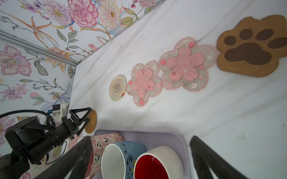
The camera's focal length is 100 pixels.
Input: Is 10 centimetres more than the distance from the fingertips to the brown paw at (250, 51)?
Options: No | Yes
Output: No
